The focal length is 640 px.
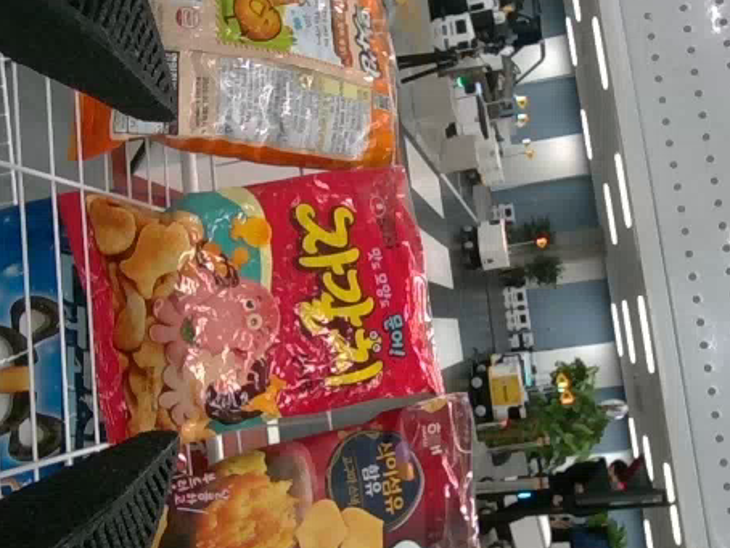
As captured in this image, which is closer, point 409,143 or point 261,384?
point 261,384

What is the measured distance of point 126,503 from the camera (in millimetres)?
132

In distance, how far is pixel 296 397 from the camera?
422mm

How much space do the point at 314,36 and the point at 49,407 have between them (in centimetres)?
32.1

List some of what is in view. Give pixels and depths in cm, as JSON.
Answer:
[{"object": "orange bag", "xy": [269, 53], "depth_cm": 43.5}]

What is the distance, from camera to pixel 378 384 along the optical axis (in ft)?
1.464

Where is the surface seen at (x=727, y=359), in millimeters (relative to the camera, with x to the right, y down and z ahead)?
(244, 58, 404)

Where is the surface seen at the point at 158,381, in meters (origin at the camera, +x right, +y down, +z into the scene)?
(-0.124, 0.065, 0.397)

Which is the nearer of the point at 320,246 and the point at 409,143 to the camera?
the point at 320,246

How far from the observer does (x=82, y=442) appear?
0.461 m

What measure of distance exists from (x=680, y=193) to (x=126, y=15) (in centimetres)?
39.7

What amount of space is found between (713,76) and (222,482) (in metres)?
0.430

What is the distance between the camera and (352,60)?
0.470 metres

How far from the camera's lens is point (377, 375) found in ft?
1.460

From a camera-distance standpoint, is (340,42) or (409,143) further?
(409,143)

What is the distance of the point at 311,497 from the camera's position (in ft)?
1.367

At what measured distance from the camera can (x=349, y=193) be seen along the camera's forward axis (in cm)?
46.8
